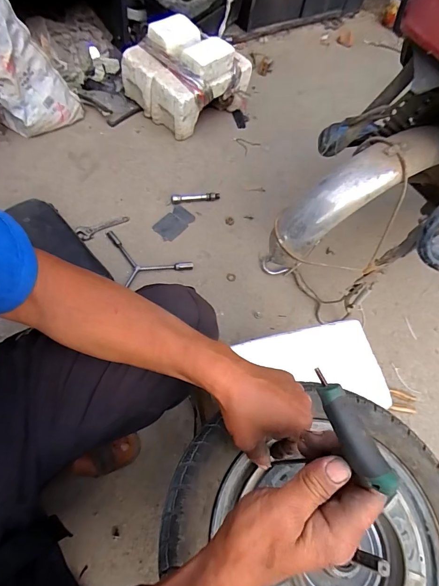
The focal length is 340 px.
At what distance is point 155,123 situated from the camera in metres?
1.15

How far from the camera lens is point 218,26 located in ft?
4.68

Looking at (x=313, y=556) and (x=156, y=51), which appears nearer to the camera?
(x=313, y=556)

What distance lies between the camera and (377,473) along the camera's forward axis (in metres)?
0.22

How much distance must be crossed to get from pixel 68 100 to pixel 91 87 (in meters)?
0.17

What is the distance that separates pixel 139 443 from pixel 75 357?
337 millimetres

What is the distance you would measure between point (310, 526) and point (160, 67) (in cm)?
120.7

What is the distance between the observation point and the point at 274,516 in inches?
9.05

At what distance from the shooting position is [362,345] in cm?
53.8

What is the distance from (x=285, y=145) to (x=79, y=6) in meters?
0.88

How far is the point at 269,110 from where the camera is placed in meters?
1.39

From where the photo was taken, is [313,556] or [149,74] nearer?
[313,556]

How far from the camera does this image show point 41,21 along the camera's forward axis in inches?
43.99

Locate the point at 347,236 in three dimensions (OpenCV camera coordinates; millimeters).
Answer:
(369, -159, 1020)

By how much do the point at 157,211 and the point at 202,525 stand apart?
79.7cm

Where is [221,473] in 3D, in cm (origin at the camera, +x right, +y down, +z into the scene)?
(0.2, 20.5, 36.8)

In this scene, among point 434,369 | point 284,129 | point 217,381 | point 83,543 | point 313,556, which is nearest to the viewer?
point 313,556

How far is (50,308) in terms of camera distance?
0.35 meters

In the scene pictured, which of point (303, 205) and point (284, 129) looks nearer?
point (303, 205)

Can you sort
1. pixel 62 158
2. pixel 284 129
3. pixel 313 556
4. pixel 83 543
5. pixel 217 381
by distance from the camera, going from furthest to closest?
pixel 284 129 → pixel 62 158 → pixel 83 543 → pixel 217 381 → pixel 313 556

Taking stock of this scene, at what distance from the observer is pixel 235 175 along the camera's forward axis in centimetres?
107.9

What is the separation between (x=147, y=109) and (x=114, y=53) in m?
0.27

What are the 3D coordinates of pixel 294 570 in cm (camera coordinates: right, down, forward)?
(5.2, 19.3, 22.3)
